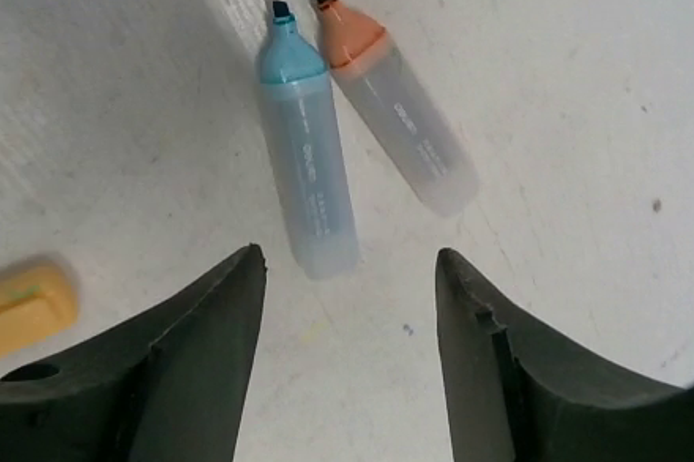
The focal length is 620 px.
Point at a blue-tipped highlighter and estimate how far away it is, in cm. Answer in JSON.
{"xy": [298, 109], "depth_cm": 20.4}
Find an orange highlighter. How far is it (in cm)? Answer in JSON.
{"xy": [371, 73], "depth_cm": 20.9}
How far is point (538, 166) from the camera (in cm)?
27.0
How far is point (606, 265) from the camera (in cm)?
31.1
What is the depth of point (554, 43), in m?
0.25
